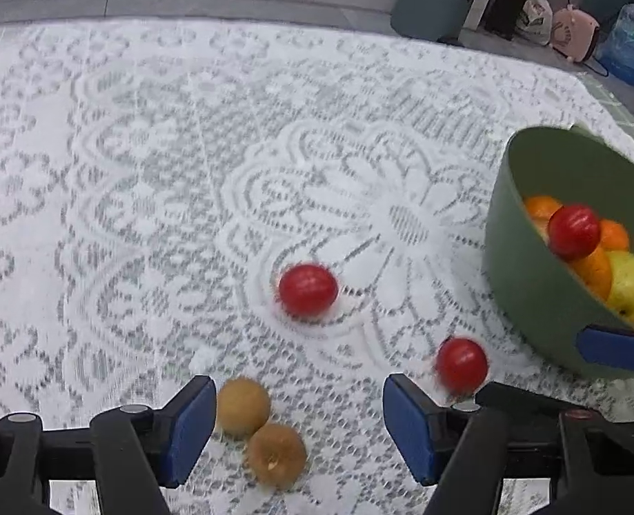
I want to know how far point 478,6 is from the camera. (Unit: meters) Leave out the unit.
1.824
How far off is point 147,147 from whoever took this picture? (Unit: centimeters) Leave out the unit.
35.3
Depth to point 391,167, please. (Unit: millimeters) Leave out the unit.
404
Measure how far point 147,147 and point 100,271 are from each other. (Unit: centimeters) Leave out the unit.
11.7
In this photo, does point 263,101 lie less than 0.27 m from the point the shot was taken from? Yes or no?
No
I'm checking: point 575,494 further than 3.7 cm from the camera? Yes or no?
Yes
